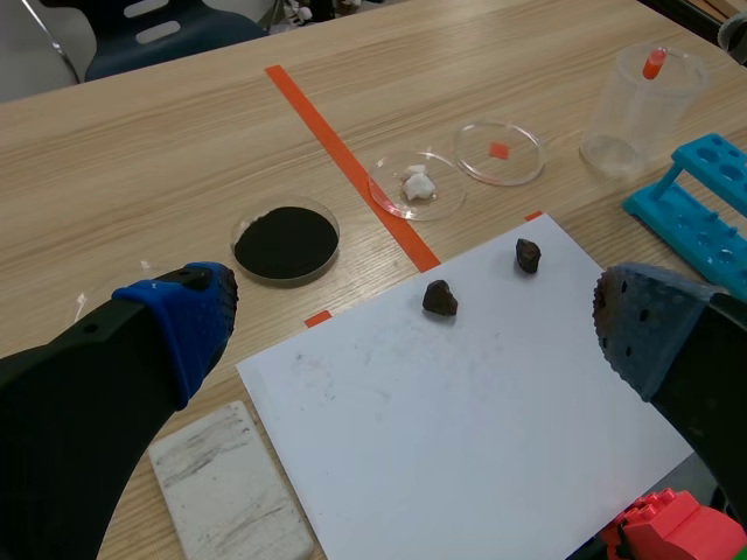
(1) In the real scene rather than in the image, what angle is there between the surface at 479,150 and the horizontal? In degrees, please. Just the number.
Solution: 0
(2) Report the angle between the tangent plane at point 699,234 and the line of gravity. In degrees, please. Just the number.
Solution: 87
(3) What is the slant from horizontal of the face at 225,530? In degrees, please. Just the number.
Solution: 0
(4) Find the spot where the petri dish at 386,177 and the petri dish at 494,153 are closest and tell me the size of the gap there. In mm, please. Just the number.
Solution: 9
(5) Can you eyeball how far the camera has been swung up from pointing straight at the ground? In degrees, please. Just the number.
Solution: 35
